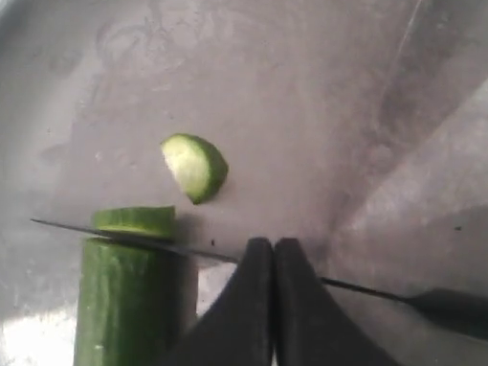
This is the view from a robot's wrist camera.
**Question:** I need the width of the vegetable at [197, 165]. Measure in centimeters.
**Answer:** 1.6 cm

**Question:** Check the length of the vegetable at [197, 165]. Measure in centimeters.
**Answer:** 2.4 cm

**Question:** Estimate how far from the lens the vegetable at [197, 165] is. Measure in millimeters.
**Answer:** 150 mm

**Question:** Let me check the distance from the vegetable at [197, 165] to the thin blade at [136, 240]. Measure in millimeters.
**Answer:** 29 mm

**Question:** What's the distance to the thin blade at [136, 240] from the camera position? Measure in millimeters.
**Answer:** 139 mm

